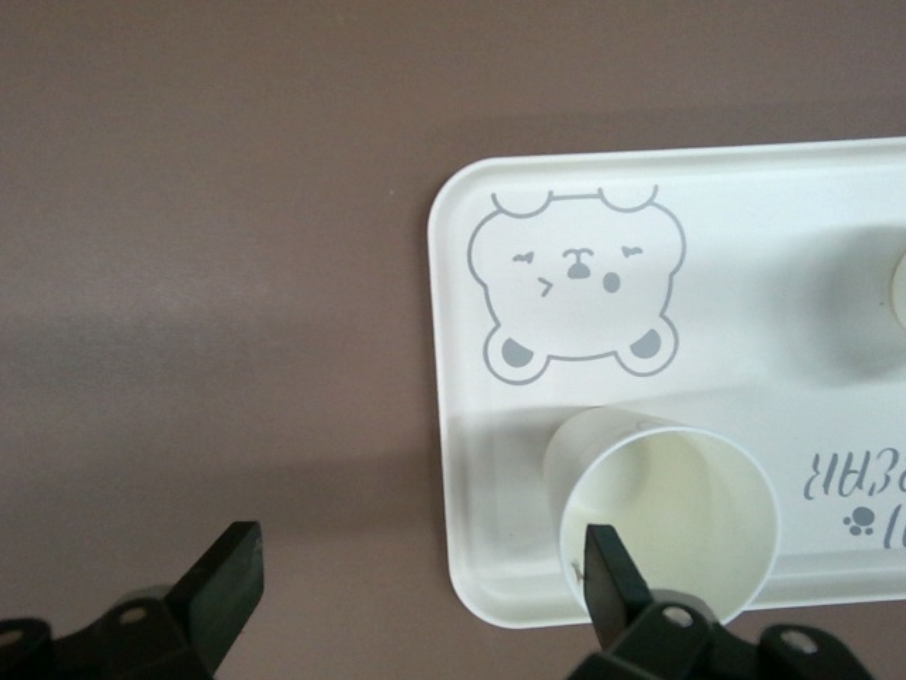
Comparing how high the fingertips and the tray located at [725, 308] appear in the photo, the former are lower.
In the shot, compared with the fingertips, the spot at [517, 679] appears lower.
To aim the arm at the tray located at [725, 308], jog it 0.140 metres right and 0.072 metres up.
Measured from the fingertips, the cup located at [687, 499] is 0.142 metres away.
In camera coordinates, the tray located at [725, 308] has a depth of 0.264 metres.
